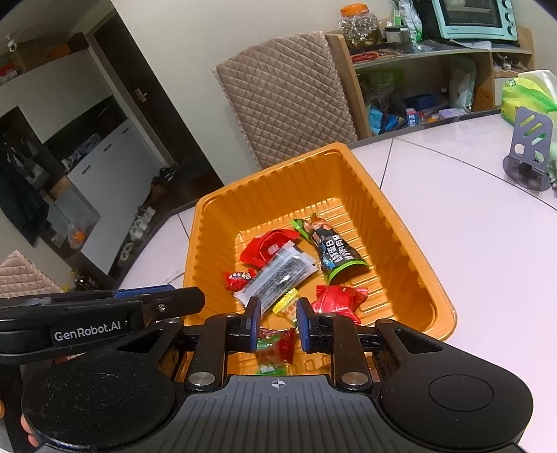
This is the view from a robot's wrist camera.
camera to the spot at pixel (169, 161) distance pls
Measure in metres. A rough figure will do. Roughly 2.9 m
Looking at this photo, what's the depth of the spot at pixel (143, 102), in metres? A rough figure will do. Roughly 2.4 m
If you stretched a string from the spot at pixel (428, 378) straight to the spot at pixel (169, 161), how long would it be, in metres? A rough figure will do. Roughly 3.3 m
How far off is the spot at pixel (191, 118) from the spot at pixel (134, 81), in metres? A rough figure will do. Roughly 2.0 m
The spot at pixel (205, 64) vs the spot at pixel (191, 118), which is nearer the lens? The spot at pixel (205, 64)
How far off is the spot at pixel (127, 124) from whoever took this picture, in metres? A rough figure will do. Roughly 2.3 m
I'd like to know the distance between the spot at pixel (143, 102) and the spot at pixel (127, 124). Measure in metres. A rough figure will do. Roughly 0.3 m
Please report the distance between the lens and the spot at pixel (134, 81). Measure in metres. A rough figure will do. Roughly 2.2 m
